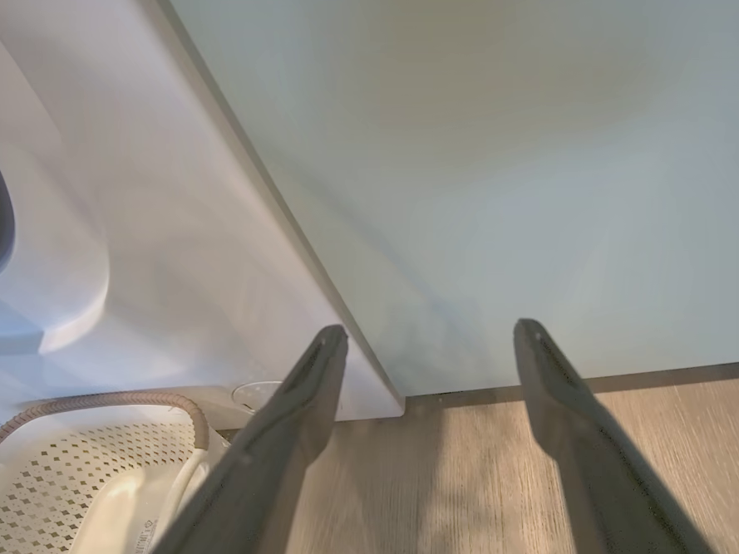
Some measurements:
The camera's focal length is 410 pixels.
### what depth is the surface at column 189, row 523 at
6.0 cm.

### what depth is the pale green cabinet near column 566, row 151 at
18.5 cm.

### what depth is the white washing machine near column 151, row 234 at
25.7 cm.

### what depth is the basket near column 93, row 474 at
53.4 cm.

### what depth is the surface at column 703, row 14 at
13.5 cm.

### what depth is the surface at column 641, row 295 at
26.0 cm.

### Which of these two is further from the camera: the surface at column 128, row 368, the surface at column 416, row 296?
The surface at column 128, row 368.

